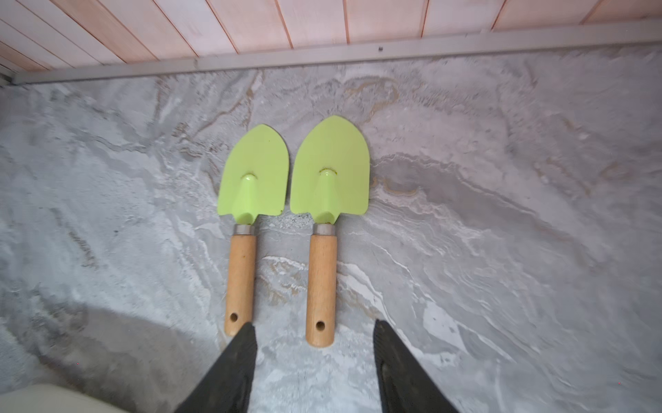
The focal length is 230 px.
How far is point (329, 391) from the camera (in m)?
0.183
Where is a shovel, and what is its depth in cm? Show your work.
Location: (332, 162)
Edge pixels: (319, 347), (334, 116)
Span in the image = √((334 - 319)² + (347 - 116)²) = 231 px
Physical span ≈ 18.4 cm
Depth = focal length · physical span / span in the image = 230 · 18.4 / 231 = 18.3 cm
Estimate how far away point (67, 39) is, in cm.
32.7
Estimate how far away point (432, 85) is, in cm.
20.4
